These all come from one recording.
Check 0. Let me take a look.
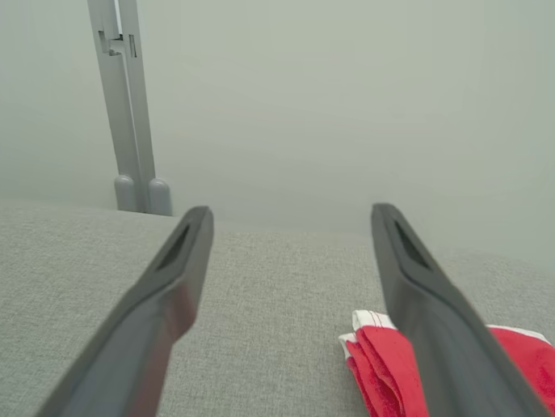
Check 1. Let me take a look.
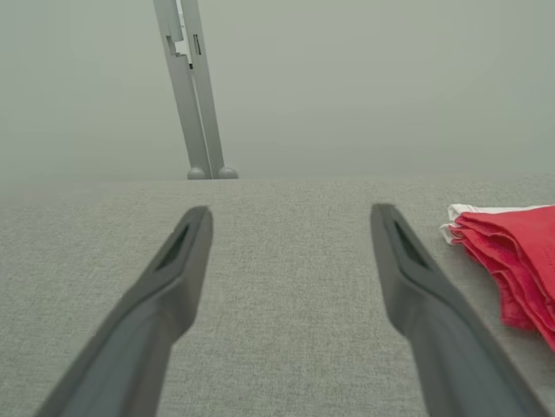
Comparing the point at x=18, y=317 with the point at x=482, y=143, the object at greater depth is the point at x=482, y=143.
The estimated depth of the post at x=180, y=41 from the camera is 711 millimeters.
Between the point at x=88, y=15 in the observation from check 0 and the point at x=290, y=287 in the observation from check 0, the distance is 552 millimeters.
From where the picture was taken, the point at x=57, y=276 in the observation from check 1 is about 342 millimeters away.
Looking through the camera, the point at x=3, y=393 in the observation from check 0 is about 262 millimeters away.
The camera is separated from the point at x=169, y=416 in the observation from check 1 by 231 millimeters.
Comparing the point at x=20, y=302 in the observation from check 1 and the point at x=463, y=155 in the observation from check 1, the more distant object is the point at x=463, y=155 in the observation from check 1.
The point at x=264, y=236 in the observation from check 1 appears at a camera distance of 369 millimeters.
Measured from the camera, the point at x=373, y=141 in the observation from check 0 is 678 millimeters away.
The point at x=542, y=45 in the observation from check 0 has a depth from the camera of 567 millimeters.
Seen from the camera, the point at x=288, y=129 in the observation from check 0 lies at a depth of 684 millimeters.
